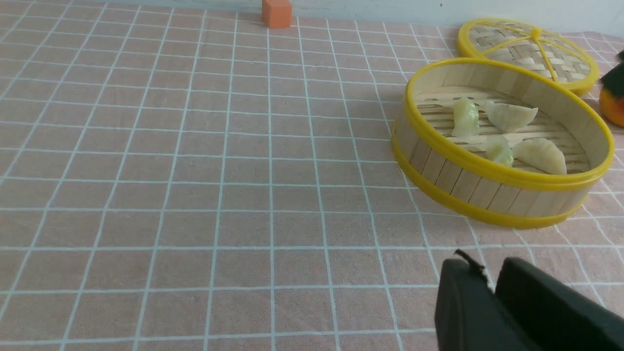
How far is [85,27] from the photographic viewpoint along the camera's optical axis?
2.053 ft

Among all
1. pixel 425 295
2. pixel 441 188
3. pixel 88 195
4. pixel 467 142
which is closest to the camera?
pixel 425 295

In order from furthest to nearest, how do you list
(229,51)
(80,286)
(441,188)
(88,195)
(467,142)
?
(229,51) → (467,142) → (441,188) → (88,195) → (80,286)

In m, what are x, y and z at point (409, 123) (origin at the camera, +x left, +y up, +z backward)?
(-0.099, 0.060, -0.457)

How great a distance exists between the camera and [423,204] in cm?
44.9

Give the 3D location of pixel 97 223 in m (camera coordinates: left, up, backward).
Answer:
(0.188, -0.037, -0.384)

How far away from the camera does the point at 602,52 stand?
78.2 cm

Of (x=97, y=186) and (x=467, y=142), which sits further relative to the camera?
(x=467, y=142)

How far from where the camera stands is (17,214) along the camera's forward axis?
14.93 inches

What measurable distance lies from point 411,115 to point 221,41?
13.04 inches

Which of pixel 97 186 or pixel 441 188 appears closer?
pixel 97 186

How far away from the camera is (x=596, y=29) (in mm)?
831

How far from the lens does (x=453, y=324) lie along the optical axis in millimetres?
99

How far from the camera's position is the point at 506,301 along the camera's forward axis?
105mm

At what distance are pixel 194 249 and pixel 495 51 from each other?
0.55m

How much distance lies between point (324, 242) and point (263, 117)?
192mm

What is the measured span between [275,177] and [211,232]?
3.63 inches

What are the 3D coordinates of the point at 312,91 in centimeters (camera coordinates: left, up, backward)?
(0.3, 11.8, -57.7)

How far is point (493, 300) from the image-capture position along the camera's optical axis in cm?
9.5

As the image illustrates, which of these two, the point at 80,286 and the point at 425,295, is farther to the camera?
the point at 425,295

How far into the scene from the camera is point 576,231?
0.45 meters

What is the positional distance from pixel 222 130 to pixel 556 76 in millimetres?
488

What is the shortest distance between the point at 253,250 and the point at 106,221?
0.13 meters
